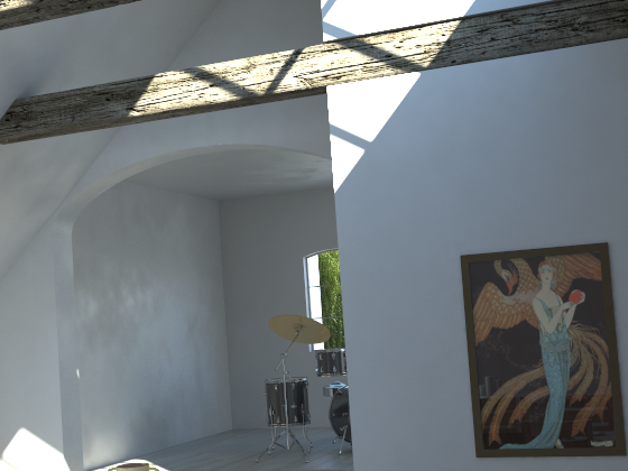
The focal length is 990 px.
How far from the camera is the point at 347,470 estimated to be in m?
8.56

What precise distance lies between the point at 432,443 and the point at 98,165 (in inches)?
142

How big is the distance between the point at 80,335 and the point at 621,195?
20.1ft

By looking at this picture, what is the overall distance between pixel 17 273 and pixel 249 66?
3.06 m

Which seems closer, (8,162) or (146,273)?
(8,162)

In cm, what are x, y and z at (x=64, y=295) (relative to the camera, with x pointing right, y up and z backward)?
(-195, -47, -770)

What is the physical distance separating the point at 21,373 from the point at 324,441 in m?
4.04

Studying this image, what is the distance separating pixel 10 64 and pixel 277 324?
14.6ft

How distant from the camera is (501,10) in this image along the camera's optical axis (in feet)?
17.3

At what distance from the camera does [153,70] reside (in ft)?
23.7

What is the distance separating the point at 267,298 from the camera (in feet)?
41.2

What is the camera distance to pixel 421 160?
17.5ft

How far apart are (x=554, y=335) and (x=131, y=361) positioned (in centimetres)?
634

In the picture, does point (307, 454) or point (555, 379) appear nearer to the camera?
point (555, 379)

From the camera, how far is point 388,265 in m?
5.36

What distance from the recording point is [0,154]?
6592 millimetres

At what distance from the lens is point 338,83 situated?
5.55 metres

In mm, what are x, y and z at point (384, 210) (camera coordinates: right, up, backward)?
(377, 136, -5387)

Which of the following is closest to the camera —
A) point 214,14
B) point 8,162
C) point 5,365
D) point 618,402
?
point 618,402

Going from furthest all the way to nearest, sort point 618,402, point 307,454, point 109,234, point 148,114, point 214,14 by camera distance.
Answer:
point 109,234 > point 307,454 > point 214,14 > point 148,114 > point 618,402

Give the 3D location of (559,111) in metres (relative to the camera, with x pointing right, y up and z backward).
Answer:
(1.24, 0.63, -5.10)

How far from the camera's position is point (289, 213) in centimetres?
1252

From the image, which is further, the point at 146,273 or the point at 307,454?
the point at 146,273
